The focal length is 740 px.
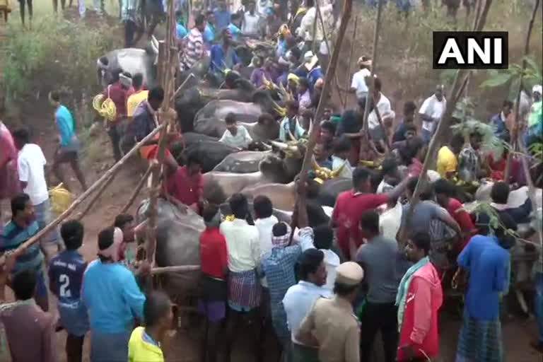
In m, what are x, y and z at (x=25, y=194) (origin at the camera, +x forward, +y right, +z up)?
(6.03, -2.01, -0.11)

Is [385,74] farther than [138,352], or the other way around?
[385,74]

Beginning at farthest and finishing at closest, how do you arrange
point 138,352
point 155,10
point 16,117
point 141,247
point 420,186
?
point 155,10 > point 16,117 > point 141,247 > point 420,186 > point 138,352

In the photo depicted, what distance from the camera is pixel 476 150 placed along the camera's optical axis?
23.2 feet

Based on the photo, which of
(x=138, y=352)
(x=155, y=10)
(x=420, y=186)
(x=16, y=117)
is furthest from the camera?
(x=155, y=10)

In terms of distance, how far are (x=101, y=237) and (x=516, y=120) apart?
124 inches

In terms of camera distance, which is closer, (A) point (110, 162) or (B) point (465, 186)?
(B) point (465, 186)

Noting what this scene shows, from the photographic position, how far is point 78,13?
1484cm

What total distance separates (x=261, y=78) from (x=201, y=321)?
230 inches

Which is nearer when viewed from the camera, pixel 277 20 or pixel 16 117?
pixel 16 117

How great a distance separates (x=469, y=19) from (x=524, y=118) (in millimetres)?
7007

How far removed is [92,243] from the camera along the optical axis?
27.3 ft

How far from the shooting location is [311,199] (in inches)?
253

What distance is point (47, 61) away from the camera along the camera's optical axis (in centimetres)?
1266

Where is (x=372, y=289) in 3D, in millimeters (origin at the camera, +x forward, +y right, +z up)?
(5211, 718, -768)

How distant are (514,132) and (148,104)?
3.70 m

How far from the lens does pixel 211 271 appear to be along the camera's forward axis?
5.55 m

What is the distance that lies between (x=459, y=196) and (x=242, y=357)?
2.31 meters

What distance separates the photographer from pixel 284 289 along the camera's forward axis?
523 cm

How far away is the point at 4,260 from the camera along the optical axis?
5.45m

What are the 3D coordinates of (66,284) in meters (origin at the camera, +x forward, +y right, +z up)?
(5.05, -1.41, -0.71)

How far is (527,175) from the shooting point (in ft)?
12.0

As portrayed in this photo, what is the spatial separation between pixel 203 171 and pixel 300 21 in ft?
23.1
